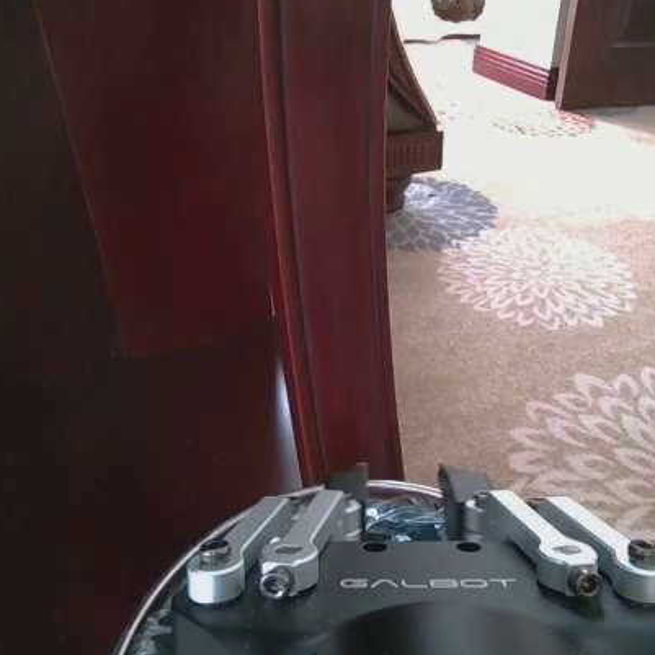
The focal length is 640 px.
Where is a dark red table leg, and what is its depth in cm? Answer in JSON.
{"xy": [324, 221], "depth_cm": 35.6}
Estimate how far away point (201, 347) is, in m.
0.782
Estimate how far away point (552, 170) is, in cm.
143.7
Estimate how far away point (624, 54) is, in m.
1.766
